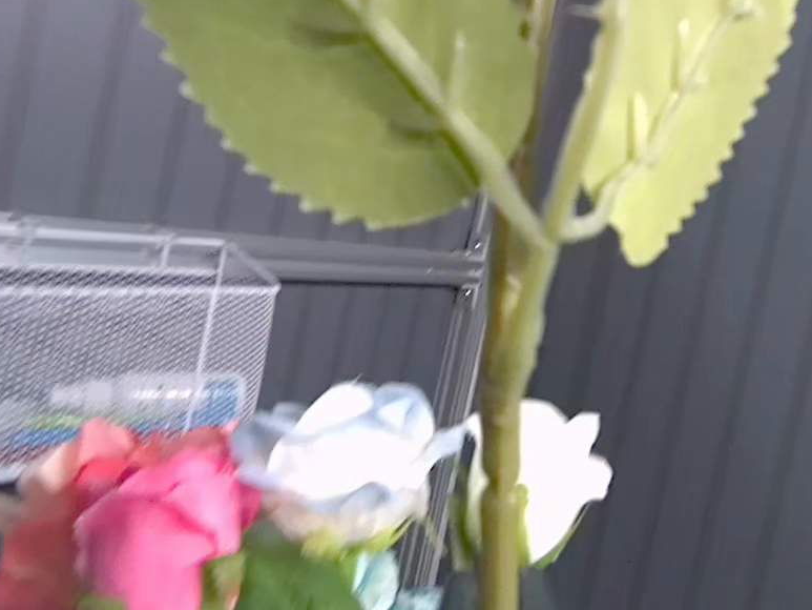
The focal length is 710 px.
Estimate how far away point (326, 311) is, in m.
0.735
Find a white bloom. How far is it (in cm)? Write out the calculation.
Pixel: (340, 462)
Edges: (264, 496), (451, 429)
Span in the image = sqrt((451 - 264)^2 + (496 - 429)^2) = 199 px
Real span: about 6.9 cm
Depth = focal length * real span / span in the image = 710 * 6.9 / 199 = 24.6 cm
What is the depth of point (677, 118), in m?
0.088
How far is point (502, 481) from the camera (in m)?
0.086
